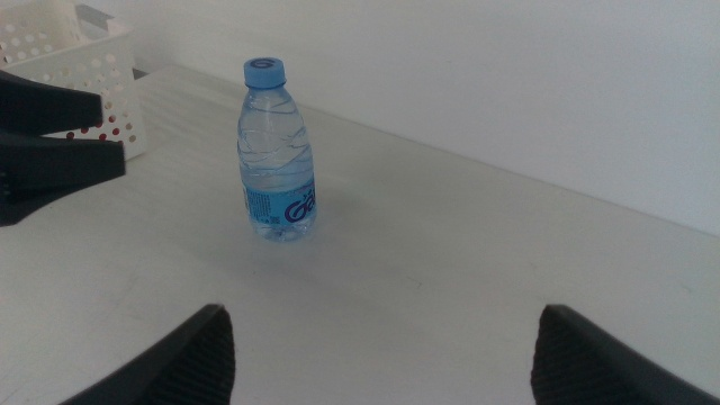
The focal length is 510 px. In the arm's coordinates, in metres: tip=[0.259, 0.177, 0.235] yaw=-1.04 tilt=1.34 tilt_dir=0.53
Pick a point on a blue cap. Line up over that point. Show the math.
Blue cap: pixel (263, 69)
Going straight down, the gripper lands: below the picture
Gap right in the picture ~ -0.082 m
Gap up in the picture ~ 0.297 m
Picture right, in the arm's axes = (cos(yaw), sin(yaw)) = (cos(-1.04), sin(-1.04)) = (0.506, -0.862)
Picture up, in the arm's axes = (-sin(yaw), cos(yaw)) = (0.862, 0.506)
Move = gap right * picture right + gap up * picture up = -0.082 * (0.506, -0.862) + 0.297 * (0.862, 0.506) = (0.215, 0.221) m
New position = tip + move = (0.259, 0.177) + (0.215, 0.221) = (0.474, 0.398) m
Length of the move = sqrt(0.215**2 + 0.221**2) = 0.308 m
Already lined up (within 0.02 m)? 0.308 >= 0.02, so no
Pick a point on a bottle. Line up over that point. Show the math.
Bottle: pixel (273, 144)
Going straight down, the gripper lands: below the picture
Gap right in the picture ~ -0.079 m
Gap up in the picture ~ 0.289 m
Picture right, in the arm's axes = (cos(yaw), sin(yaw)) = (cos(-1.04), sin(-1.04)) = (0.506, -0.862)
Picture up, in the arm's axes = (-sin(yaw), cos(yaw)) = (0.862, 0.506)
Move = gap right * picture right + gap up * picture up = -0.079 * (0.506, -0.862) + 0.289 * (0.862, 0.506) = (0.209, 0.214) m
New position = tip + move = (0.259, 0.177) + (0.209, 0.214) = (0.468, 0.391) m
Length of the move = sqrt(0.209**2 + 0.214**2) = 0.299 m
Already lined up (within 0.02 m)? 0.299 >= 0.02, so no
